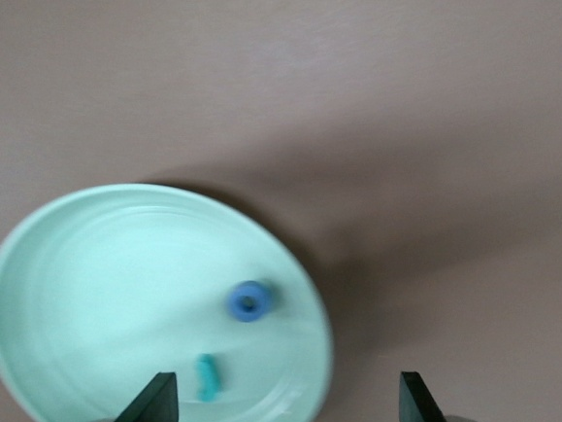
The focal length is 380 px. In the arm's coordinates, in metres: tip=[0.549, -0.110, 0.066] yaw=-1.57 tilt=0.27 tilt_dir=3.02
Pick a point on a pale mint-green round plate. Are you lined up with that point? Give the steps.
Pale mint-green round plate: pixel (119, 274)
Going straight down, the gripper lands at: (298, 310)
Gap right in the picture ≈ -0.107 m
Gap up in the picture ≈ 0.019 m
Picture right, in the arm's axes = (cos(yaw), sin(yaw)) = (cos(-1.57), sin(-1.57)) = (0.001, -1.000)
Picture up, in the arm's axes = (-sin(yaw), cos(yaw)) = (1.000, 0.001)
Move = gap right × picture right + gap up × picture up = -0.107 × (0.001, -1.000) + 0.019 × (1.000, 0.001) = (0.019, 0.107) m
Goal = tip + move = (0.549, -0.110) + (0.019, 0.107) = (0.568, -0.003) m
Length of the move = √(0.019² + 0.107²) = 0.109 m
Lined up (within 0.02 m)? 0.109 ≥ 0.02, so no
